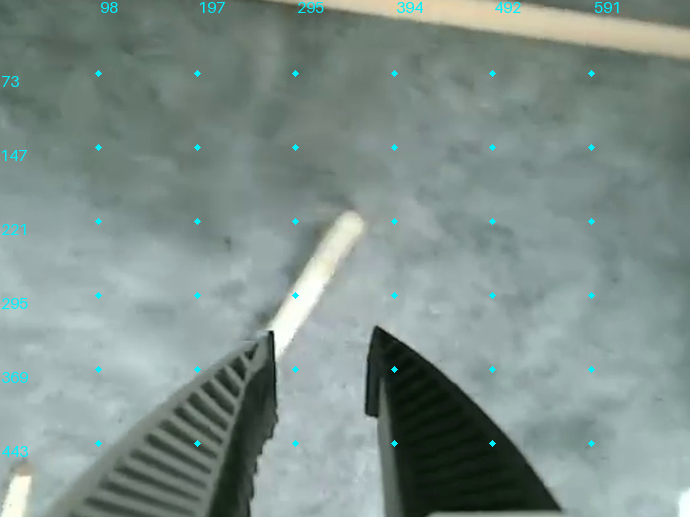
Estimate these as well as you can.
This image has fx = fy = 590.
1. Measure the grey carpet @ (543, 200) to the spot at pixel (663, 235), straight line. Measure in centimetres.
3.9 centimeters
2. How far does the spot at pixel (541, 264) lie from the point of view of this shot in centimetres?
16.8 centimeters
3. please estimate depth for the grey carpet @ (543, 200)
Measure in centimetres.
16.0 centimeters
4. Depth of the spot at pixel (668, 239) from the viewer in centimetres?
17.1 centimeters
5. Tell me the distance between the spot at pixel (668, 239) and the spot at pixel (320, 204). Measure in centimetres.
10.0 centimeters
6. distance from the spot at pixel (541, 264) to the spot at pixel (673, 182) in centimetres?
4.0 centimeters
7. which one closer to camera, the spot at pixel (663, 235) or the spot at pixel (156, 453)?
the spot at pixel (156, 453)
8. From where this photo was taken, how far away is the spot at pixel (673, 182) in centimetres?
16.3 centimeters
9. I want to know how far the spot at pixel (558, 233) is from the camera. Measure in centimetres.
16.5 centimeters
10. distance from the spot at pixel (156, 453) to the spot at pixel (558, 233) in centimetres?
12.1 centimeters
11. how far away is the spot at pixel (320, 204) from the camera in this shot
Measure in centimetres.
15.7 centimeters
